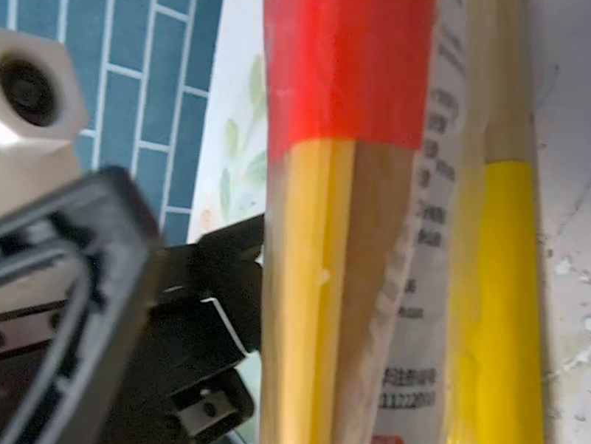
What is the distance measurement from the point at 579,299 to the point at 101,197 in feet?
0.69

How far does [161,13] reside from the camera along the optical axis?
0.54 metres

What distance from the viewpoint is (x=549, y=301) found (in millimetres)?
226

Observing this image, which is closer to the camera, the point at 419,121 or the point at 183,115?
the point at 419,121

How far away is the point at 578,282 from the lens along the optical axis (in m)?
0.22

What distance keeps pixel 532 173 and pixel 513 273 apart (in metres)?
0.05

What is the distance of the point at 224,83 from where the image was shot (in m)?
0.50

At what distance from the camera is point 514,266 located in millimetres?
225

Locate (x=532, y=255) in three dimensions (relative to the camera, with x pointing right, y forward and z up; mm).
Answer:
(108, 230, -16)

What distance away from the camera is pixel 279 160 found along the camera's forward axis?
0.269 feet

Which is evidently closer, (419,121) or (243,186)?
(419,121)

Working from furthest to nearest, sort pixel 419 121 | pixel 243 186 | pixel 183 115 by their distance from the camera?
pixel 183 115, pixel 243 186, pixel 419 121

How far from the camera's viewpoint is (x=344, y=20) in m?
0.08

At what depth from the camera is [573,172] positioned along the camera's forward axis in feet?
0.74

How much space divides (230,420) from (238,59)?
1.222ft

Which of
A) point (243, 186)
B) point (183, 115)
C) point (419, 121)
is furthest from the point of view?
point (183, 115)

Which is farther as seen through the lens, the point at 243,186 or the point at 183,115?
the point at 183,115

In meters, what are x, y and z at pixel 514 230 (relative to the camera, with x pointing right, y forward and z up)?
(0.098, 0.228, -0.005)

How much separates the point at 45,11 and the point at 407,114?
49.1 centimetres

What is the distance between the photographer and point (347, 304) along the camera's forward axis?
76 millimetres

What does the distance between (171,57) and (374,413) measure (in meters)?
0.53

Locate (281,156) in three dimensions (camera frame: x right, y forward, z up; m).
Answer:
(-0.002, 0.081, 0.009)

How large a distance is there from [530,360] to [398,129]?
0.589 ft
